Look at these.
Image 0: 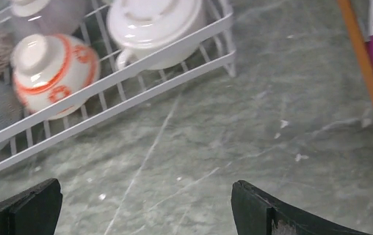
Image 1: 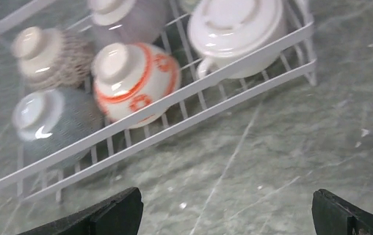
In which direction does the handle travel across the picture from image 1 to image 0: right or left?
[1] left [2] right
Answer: [1] left
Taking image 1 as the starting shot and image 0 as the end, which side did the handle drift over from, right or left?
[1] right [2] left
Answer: [1] right
